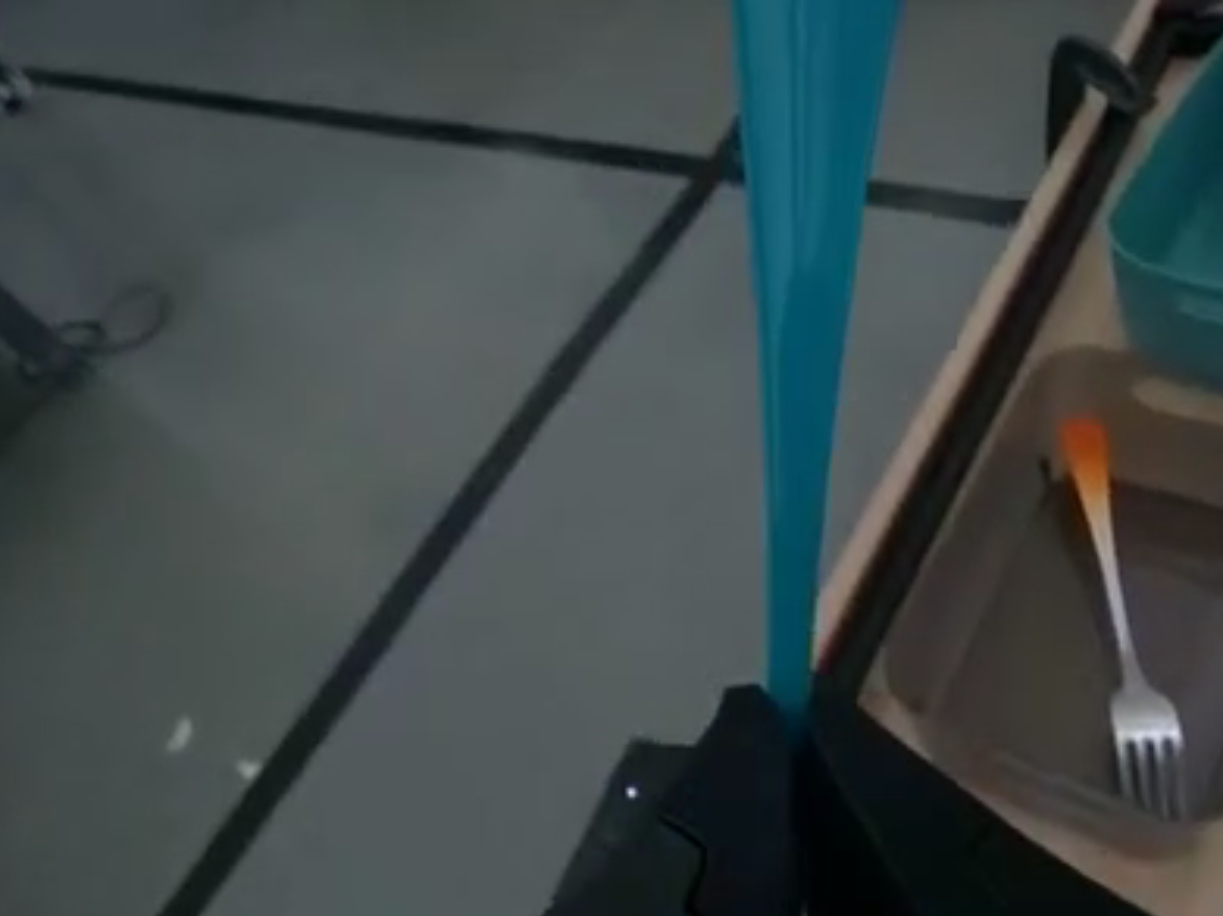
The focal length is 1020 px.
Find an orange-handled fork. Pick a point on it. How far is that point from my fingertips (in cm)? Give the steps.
Where the fingertips would meet: pixel (807, 749), depth ≈ 11.0 cm
Orange-handled fork: pixel (1149, 736), depth ≈ 40.4 cm
Ahead = object depth - fingertip depth = 40.4 - 11.0 = 29.4 cm
Right of the fingertips ≈ 16.4 cm
Down from the fingertips ≈ 4.7 cm
Total distance = √(ahead² + right² + down²) = √(29.4² + 16.4² + 4.7²) = 34.0 cm
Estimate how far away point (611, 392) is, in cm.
185.6
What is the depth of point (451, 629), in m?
1.661
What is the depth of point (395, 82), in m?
2.663
